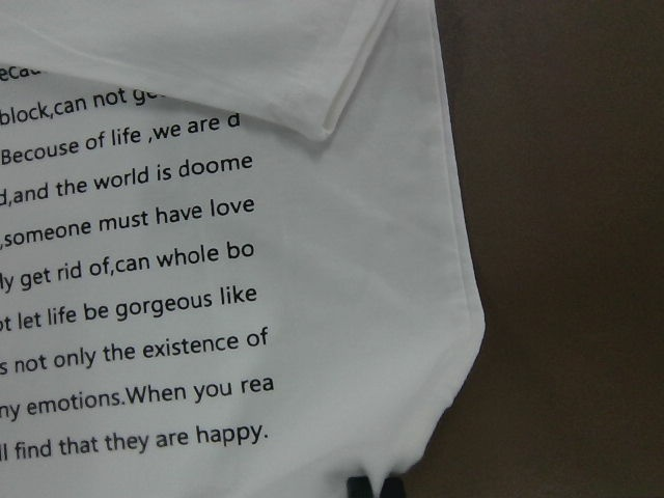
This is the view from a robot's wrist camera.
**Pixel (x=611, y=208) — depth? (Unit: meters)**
0.227 meters

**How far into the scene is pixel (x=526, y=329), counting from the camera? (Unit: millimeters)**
228 millimeters

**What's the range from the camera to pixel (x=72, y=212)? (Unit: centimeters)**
25.5 centimeters

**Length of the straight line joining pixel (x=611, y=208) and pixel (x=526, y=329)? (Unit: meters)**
0.070 meters

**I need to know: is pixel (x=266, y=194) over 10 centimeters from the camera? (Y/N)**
Y

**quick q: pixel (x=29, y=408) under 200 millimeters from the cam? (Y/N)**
N

